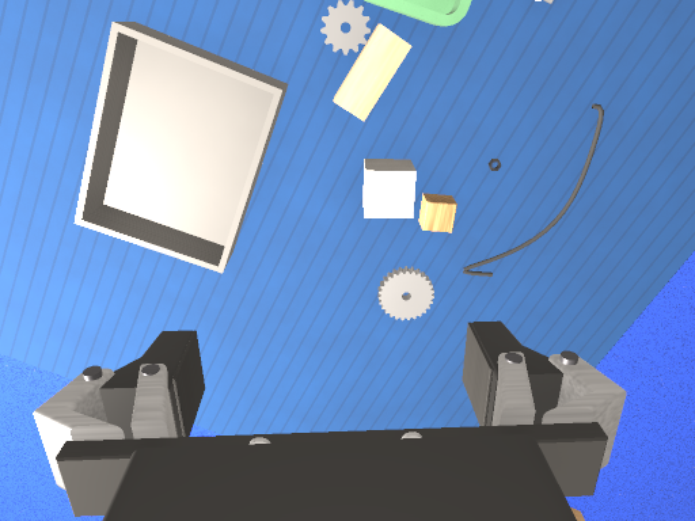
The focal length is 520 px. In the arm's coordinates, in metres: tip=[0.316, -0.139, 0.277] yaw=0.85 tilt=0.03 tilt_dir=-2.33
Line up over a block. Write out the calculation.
Block: at (371, 72)
Going straight down, the gripper lands at: (340, 144)
Error right in the picture ≈ 0.025 m
Error up in the picture ≈ 0.062 m
Picture right, in the arm's axes = (cos(yaw), sin(yaw)) = (cos(0.85), sin(0.85)) = (0.660, 0.751)
Picture up, in the arm's axes = (-sin(yaw), cos(yaw)) = (-0.751, 0.660)
Move = error right × picture right + error up × picture up = 0.025 × (0.660, 0.751) + 0.062 × (-0.751, 0.660) = (-0.030, 0.060) m
Goal = tip + move = (0.316, -0.139) + (-0.030, 0.060) = (0.286, -0.079) m
Distance to move = √((-0.030)² + 0.060²) = 0.067 m
Lined up to begin with (within 0.02 m)? 0.067 ≥ 0.02, so no
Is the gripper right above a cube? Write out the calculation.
Cube: at (388, 189)
Going straight down, the gripper lands at: (340, 144)
Error right in the picture ≈ 0.040 m
Error up in the picture ≈ -0.029 m
Picture right, in the arm's axes = (cos(yaw), sin(yaw)) = (cos(0.85), sin(0.85)) = (0.660, 0.751)
Picture up, in the arm's axes = (-sin(yaw), cos(yaw)) = (-0.751, 0.660)
Move = error right × picture right + error up × picture up = 0.040 × (0.660, 0.751) + (-0.029) × (-0.751, 0.660) = (0.048, 0.011) m
Goal = tip + move = (0.316, -0.139) + (0.048, 0.011) = (0.364, -0.128) m
Distance to move = √(0.048² + 0.011²) = 0.049 m
Lined up (within 0.02 m)? 0.049 ≥ 0.02, so no
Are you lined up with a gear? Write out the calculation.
Gear: at (341, 18)
Going straight down, the gripper lands at: (340, 144)
Error right in the picture ≈ 0.002 m
Error up in the picture ≈ 0.101 m
Picture right, in the arm's axes = (cos(yaw), sin(yaw)) = (cos(0.85), sin(0.85)) = (0.660, 0.751)
Picture up, in the arm's axes = (-sin(yaw), cos(yaw)) = (-0.751, 0.660)
Move = error right × picture right + error up × picture up = 0.002 × (0.660, 0.751) + 0.101 × (-0.751, 0.660) = (-0.075, 0.068) m
Goal = tip + move = (0.316, -0.139) + (-0.075, 0.068) = (0.241, -0.071) m
Distance to move = √((-0.075)² + 0.068²) = 0.101 m
Lined up (within 0.02 m)? 0.101 ≥ 0.02, so no
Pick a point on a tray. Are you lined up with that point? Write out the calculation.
Tray: at (175, 145)
Going straight down, the gripper lands at: (340, 144)
Error right in the picture ≈ -0.146 m
Error up in the picture ≈ 0.001 m
Picture right, in the arm's axes = (cos(yaw), sin(yaw)) = (cos(0.85), sin(0.85)) = (0.660, 0.751)
Picture up, in the arm's axes = (-sin(yaw), cos(yaw)) = (-0.751, 0.660)
Move = error right × picture right + error up × picture up = -0.146 × (0.660, 0.751) + 0.001 × (-0.751, 0.660) = (-0.097, -0.109) m
Goal = tip + move = (0.316, -0.139) + (-0.097, -0.109) = (0.219, -0.248) m
Distance to move = √((-0.097)² + (-0.109)²) = 0.146 m
Lined up (within 0.02 m)? 0.146 ≥ 0.02, so no
